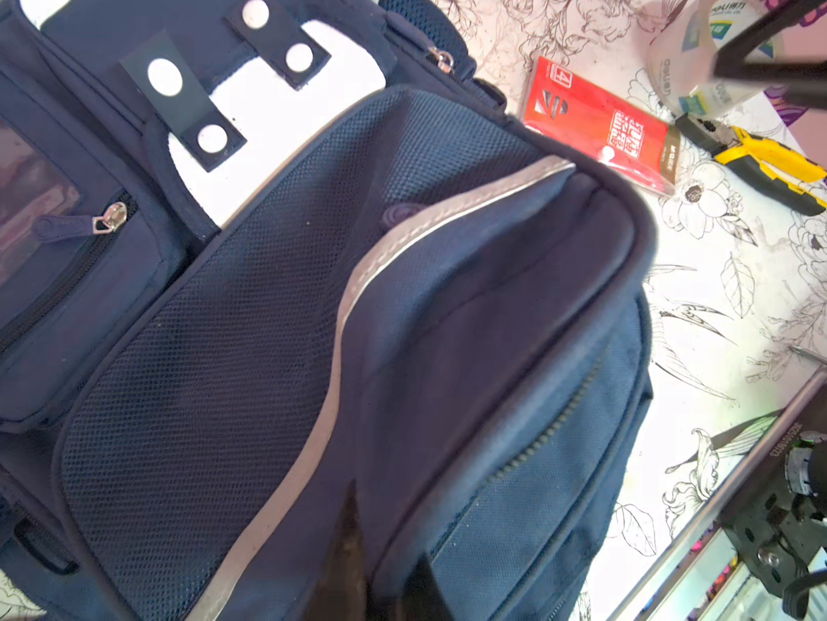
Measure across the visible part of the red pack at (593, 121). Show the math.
Physical span ≈ 16.5 cm
Edges: (528, 87), (676, 165)
Apparent span = √((676 - 528)² + (165 - 87)²) = 167 px
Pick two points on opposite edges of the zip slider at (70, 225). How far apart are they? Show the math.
Physical span ≈ 4.8 cm
Edges: (32, 233), (128, 214)
Apparent span = √((128 - 32)² + (233 - 214)²) = 98 px
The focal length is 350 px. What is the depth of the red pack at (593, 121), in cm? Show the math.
Depth = focal length × physical span / apparent span = 350 × 16.5 / 167 = 34.6 cm
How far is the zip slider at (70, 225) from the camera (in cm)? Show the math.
Depth = focal length × physical span / apparent span = 350 × 4.8 / 98 = 17.1 cm
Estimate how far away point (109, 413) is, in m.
0.150
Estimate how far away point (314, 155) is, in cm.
17.5
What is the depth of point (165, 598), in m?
0.139
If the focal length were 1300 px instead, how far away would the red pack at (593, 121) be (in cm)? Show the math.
Depth = focal length × physical span / apparent span = 1300 × 16.5 / 167 = 128.4 cm
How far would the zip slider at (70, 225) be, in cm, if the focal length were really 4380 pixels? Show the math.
Depth = focal length × physical span / apparent span = 4380 × 4.8 / 98 = 214.5 cm
